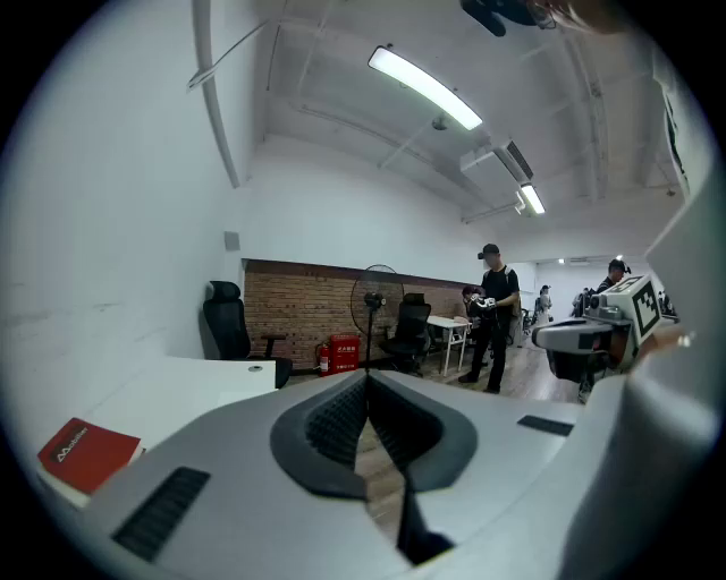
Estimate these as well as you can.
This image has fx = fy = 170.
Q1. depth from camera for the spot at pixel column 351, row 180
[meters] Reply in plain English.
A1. Maybe 2.07 m.

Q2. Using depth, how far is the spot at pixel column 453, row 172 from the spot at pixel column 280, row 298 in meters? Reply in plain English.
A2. Roughly 3.20 m in a straight line.

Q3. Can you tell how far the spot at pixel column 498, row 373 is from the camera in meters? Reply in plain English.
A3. I'd say 1.44 m.

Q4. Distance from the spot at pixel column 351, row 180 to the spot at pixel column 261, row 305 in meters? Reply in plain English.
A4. approx 1.94 m

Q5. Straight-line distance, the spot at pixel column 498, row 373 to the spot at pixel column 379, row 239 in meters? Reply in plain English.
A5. Straight line: 2.15 m.

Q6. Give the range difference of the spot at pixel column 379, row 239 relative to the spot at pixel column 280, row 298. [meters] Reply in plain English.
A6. Something like 0.39 m.

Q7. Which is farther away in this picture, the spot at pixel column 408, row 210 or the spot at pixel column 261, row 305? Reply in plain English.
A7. I think the spot at pixel column 408, row 210.

